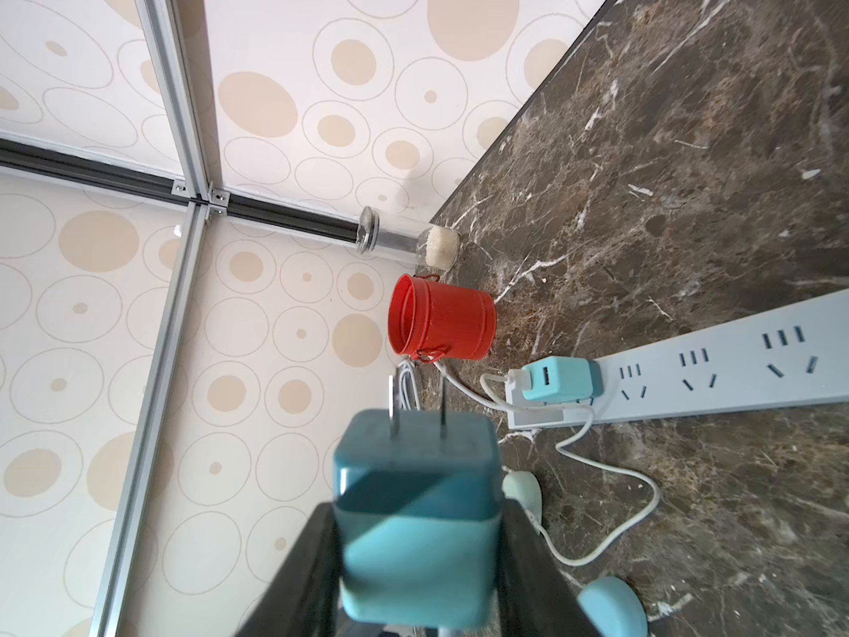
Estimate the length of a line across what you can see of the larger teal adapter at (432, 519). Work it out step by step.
True size ≈ 3.9 cm
Edges: (335, 516), (500, 522)
Size in pixels = √((500 - 335)² + (522 - 516)²) = 165 px
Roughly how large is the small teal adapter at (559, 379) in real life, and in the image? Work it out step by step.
True size ≈ 5.3 cm
Edges: (531, 380), (602, 379)
Size in pixels = √((602 - 531)² + (380 - 379)²) = 71 px
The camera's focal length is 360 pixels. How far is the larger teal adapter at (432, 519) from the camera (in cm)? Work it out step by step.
Distance = focal length · true size / size in pixels = 360 · 3.9 / 165 = 8.5 cm
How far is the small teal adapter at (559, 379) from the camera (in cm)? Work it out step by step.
Distance = focal length · true size / size in pixels = 360 · 5.3 / 71 = 26.9 cm
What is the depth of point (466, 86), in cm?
49.1
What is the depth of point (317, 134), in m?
0.57
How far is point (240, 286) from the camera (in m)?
0.67
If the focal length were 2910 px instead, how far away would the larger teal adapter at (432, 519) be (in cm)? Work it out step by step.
Distance = focal length · true size / size in pixels = 2910 · 3.9 / 165 = 68.8 cm
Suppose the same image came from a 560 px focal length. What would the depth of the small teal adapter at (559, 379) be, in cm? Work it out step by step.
Distance = focal length · true size / size in pixels = 560 · 5.3 / 71 = 41.8 cm
